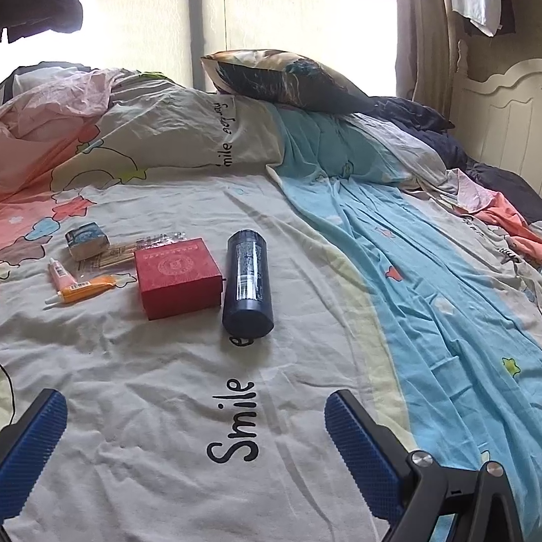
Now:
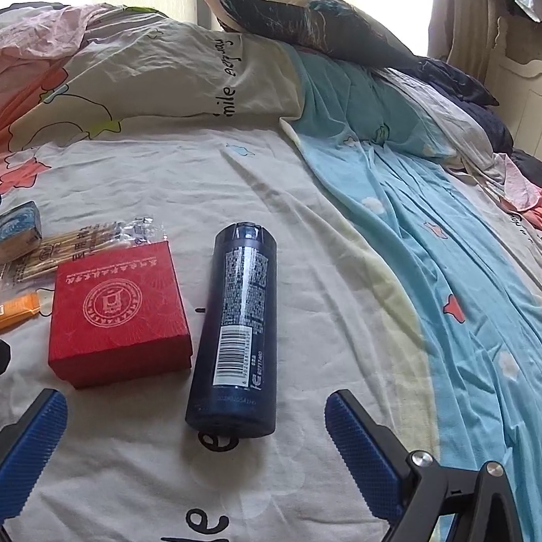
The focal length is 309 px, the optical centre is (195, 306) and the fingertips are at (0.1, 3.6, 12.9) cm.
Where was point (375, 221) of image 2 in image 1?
[334, 228]
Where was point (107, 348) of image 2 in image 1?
[177, 284]
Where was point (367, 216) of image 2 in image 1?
[329, 226]
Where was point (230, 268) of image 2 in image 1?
[239, 251]
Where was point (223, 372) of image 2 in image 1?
[242, 293]
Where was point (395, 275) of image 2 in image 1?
[346, 256]
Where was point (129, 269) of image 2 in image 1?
[182, 250]
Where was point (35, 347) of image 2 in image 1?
[118, 301]
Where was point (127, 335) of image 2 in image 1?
[187, 277]
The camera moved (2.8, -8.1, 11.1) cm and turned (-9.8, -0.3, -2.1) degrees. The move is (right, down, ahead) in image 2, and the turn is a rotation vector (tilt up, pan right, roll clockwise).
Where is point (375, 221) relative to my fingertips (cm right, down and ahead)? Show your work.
Same point in image 1: (334, 228)
Lens distortion: large, but it has little effect on this depth
With the camera's turn undone = (334, 228) rotated by (9.8, 0.3, 2.1) degrees = (348, 174)
Parallax in y = 174 - 221 = -47 px
Pixels from centre = 174 - 306 = -132 px
Depth = (focal length * move down - pixels from centre * move ahead) / parallax = (309 * (-8.1) - (-132) * 11.1) / (-47) = (-2502.9 - (-1465.2)) / (-47) = -1037.7 / (-47) = 22.1 cm
Right of the camera: about 15.1 cm
Down from the camera: about -7.2 cm
Offset = (right, down, depth) - fingertips = (15.1, -7.2, 22.1) - (0.1, 3.6, 12.9) = (15.0, -10.8, 9.2) cm
Between the fingers? no
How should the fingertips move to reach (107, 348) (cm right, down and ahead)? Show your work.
Same point in image 1: (177, 284)
Lens distortion: small
With the camera's turn undone = (177, 284) rotated by (9.8, 0.3, 2.1) degrees = (180, 229)
Parallax in y = 229 - 348 = -119 px
Pixels from centre = 229 - 306 = -77 px
Depth = (focal length * move down - pixels from centre * move ahead) / parallax = (309 * (-8.1) - (-77) * 11.1) / (-119) = (-2502.9 - (-854.7)) / (-119) = -1648.2 / (-119) = 13.9 cm
Right of the camera: about -4.1 cm
Down from the camera: about 2.0 cm
Offset = (right, down, depth) - fingertips = (-4.1, 2.0, 13.9) - (0.1, 3.6, 12.9) = (-4.2, -1.6, 1.0) cm
Between the fingers? maybe
